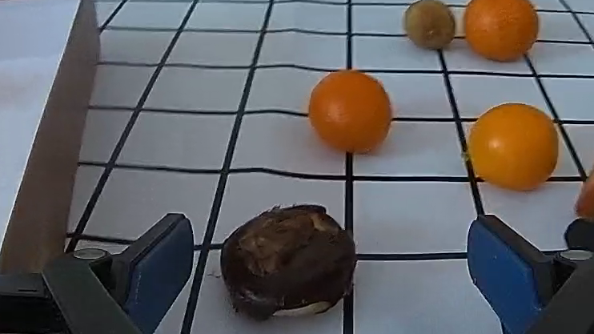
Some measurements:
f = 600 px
Prompt: If a reach ended at the dark brown fruit at (287, 263) instead of the small olive-brown fruit at (430, 23), which way must the arm go to fix it, right or left?
Response: right

Prompt: If this photo were mirrored top-to-bottom, would the small olive-brown fruit at (430, 23) appear on the right or left of the dark brown fruit at (287, 263)?
Response: right

